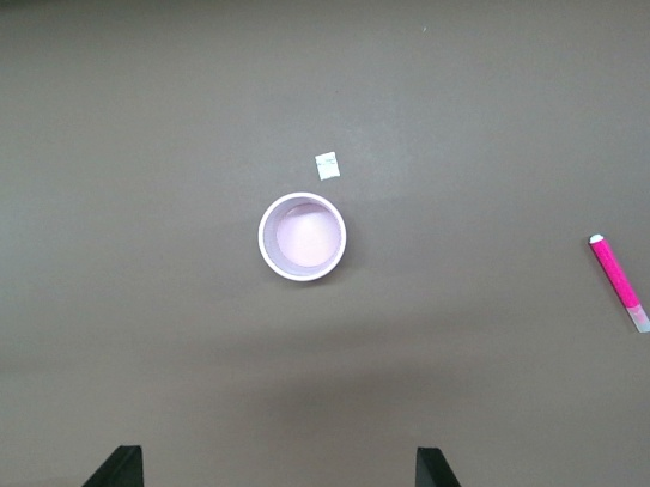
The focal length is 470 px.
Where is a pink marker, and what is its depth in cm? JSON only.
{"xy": [619, 282], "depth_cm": 54.4}
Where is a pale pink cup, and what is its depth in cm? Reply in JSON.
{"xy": [301, 238], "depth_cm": 56.3}
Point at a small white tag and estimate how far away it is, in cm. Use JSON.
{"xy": [328, 168], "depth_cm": 55.9}
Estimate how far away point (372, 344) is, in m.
0.579
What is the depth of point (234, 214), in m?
0.573
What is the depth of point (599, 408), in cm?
56.8
